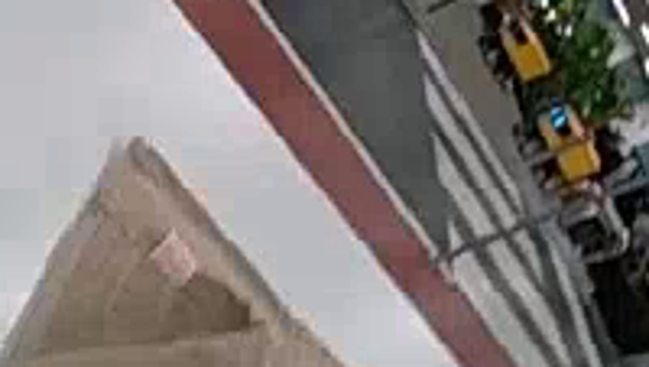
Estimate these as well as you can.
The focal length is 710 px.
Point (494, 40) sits 9.57 m from the camera.
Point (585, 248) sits 8.00 m from the camera.
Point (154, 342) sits 0.36 m from the camera.
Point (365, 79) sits 4.34 m from the camera.
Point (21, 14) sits 0.37 m from the camera.
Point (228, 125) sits 0.53 m from the camera.
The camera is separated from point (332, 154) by 3.29 m.
